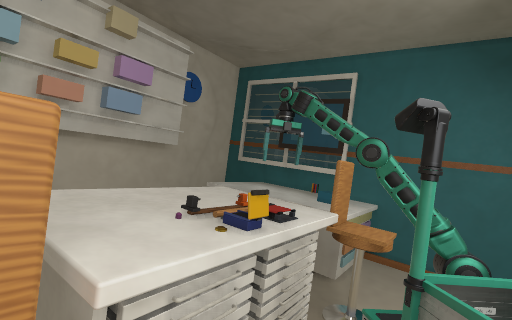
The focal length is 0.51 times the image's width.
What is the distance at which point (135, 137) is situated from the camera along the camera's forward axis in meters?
3.58

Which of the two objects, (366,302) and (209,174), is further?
(209,174)

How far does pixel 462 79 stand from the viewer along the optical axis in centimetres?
332.3

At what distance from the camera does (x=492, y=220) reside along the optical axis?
10.079 ft

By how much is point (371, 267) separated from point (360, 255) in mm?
1639

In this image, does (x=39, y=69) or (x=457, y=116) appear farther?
(x=457, y=116)

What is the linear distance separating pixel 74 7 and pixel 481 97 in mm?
4754

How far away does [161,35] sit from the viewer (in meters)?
3.71

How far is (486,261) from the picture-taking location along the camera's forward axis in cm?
307.9

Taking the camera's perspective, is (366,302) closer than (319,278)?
Yes

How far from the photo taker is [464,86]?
130.17 inches

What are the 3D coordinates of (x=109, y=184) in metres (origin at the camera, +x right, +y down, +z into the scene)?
(-2.007, 0.336, 3.655)

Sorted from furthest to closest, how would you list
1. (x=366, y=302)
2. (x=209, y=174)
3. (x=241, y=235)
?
1. (x=209, y=174)
2. (x=366, y=302)
3. (x=241, y=235)

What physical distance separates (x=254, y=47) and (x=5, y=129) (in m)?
4.26

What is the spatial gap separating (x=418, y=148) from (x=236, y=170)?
10.340ft

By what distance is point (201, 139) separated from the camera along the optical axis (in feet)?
16.04

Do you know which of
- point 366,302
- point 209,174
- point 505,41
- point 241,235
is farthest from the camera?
point 209,174

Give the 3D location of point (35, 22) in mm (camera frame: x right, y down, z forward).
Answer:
(-2153, -1343, 2606)

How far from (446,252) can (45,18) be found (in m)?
3.70

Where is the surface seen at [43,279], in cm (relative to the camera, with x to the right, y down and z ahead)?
(-79.2, 44.5, 99.5)

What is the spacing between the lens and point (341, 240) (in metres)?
2.06

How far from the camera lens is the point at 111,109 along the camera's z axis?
10.589 feet

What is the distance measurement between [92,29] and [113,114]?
964mm
